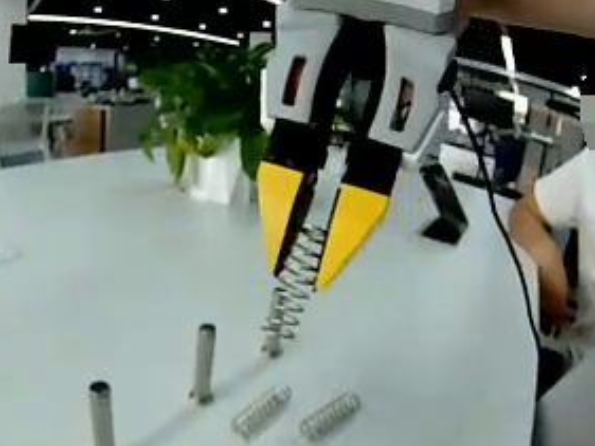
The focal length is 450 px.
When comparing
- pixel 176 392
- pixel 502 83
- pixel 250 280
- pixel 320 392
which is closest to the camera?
pixel 176 392

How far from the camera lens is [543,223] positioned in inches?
35.36

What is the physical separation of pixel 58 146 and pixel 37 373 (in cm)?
384.8

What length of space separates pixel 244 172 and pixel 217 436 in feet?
1.761

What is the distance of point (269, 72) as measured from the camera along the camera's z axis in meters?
0.201

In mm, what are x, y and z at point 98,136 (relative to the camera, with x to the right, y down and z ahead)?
(-2045, -1002, 4417)

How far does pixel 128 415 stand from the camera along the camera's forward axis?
25.8 cm

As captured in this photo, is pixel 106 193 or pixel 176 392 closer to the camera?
pixel 176 392

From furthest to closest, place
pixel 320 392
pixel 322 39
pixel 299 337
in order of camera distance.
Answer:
pixel 299 337
pixel 320 392
pixel 322 39

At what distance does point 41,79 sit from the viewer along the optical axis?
3.470 metres

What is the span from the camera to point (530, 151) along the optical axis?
5.489m

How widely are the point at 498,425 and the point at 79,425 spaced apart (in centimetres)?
32.2

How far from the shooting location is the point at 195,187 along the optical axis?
2.715ft

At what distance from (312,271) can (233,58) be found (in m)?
0.654

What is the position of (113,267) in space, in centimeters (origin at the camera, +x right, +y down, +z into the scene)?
(-21.0, 4.8, 48.3)

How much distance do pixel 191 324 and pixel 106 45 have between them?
6670 millimetres

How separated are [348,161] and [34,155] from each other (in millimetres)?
3464

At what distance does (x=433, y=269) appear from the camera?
25.75 inches

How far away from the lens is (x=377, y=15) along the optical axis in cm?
18.2

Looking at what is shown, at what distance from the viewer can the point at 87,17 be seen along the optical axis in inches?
217.75

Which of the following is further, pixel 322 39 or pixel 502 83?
pixel 502 83

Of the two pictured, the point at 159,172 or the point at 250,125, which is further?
the point at 159,172

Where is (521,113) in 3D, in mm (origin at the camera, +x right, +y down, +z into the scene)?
(3205, -1653, 5619)
